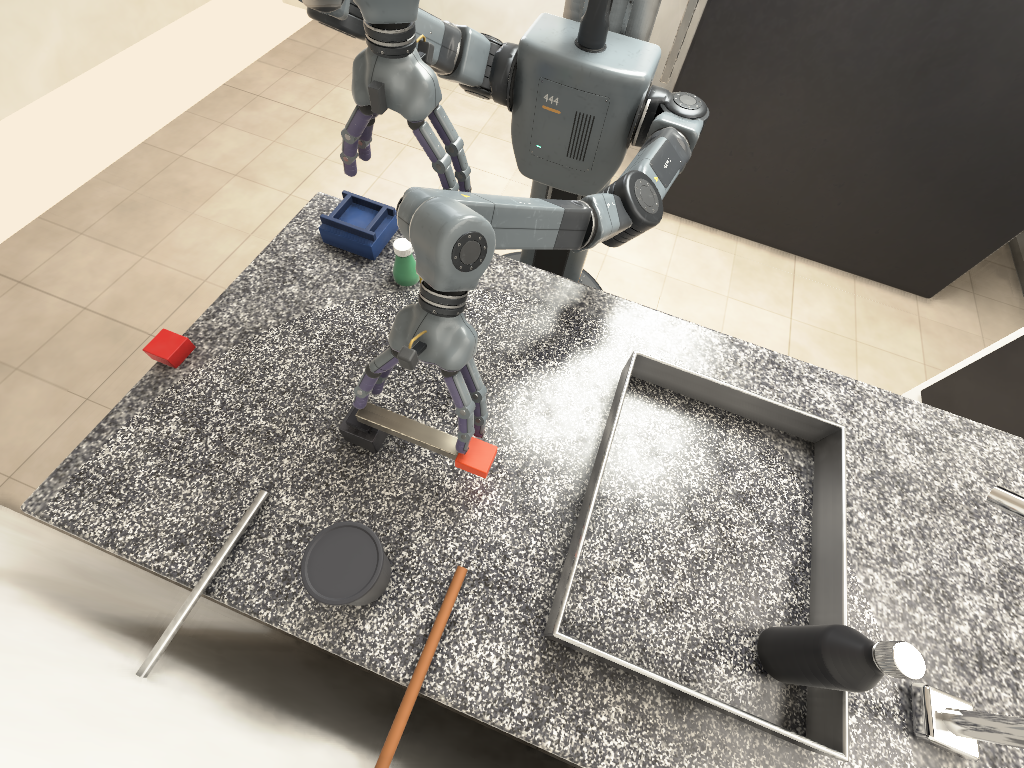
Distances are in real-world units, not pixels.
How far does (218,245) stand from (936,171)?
316.5 centimetres

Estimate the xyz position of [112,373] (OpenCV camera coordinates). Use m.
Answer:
(-1.533, -0.040, 1.744)

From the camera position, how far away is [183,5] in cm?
300.5

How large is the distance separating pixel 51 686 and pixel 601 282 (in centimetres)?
214.2

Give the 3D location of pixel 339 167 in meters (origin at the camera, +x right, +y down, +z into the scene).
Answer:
(-0.928, -1.165, 2.446)

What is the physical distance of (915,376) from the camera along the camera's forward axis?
212.8 cm

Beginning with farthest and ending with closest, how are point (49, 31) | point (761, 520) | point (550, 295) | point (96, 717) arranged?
point (49, 31), point (550, 295), point (761, 520), point (96, 717)

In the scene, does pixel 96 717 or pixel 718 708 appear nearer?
pixel 96 717

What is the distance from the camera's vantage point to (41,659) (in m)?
0.488

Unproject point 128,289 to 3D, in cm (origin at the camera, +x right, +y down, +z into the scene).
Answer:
(-163.4, -40.3, 193.7)

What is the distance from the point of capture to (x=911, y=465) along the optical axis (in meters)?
0.832

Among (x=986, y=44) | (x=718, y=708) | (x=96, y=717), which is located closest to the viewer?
(x=96, y=717)

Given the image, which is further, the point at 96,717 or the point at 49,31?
the point at 49,31

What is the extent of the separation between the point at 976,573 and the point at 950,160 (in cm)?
197.0

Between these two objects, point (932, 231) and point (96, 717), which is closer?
point (96, 717)

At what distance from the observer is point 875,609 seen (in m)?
0.701

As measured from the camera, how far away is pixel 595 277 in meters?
2.236

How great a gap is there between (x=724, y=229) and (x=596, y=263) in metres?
0.790

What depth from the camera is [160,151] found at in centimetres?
237.1

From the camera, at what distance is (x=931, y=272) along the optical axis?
226.4 centimetres

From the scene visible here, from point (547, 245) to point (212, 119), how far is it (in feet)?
9.256

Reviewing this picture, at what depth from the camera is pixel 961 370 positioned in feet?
5.313

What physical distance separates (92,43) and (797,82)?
12.235ft
